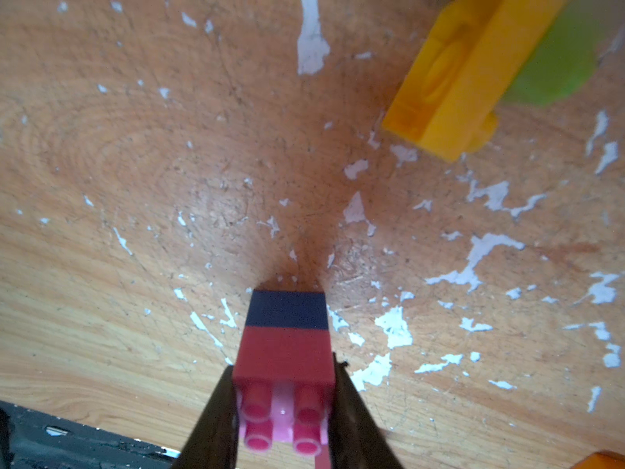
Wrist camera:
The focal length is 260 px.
> Hey, if the robot just pushed the gripper straight forward, would it end up more than 9 millimetres off from the blue brick at pixel (286,309)?
Options: Yes | No
Yes
> With a reach of 10 millimetres from the fingertips, would the gripper be unable to touch the pink lego brick at pixel (285,365) without moving the arm?
Options: No | Yes
Yes
